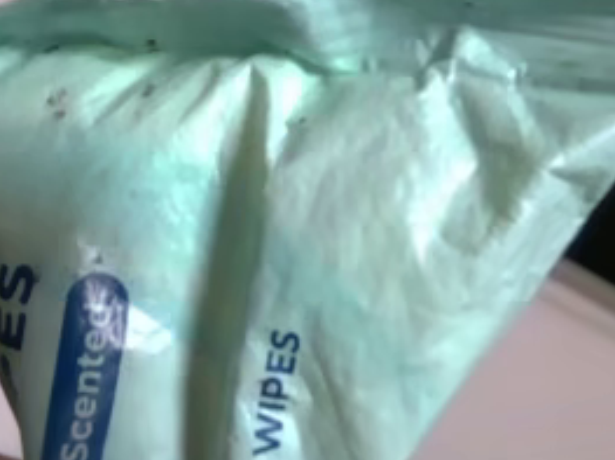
What depth would a depth sensor at the camera report for point (192, 367) in cm? Reply in plain English.
Seen from the camera, point (192, 367) lies at a depth of 7.4 centimetres.
What depth would a depth sensor at the camera report for point (541, 430) in cm? Reply in plain English.
Seen from the camera, point (541, 430) lies at a depth of 77.2 centimetres.
What depth would a depth sensor at the camera report for point (335, 262) in cm? Reply in plain English.
Seen from the camera, point (335, 262) lies at a depth of 7.4 centimetres.
What depth would a depth sensor at the camera report for point (225, 309) in cm? Reply in plain English.
Seen from the camera, point (225, 309) lies at a depth of 7.4 centimetres.
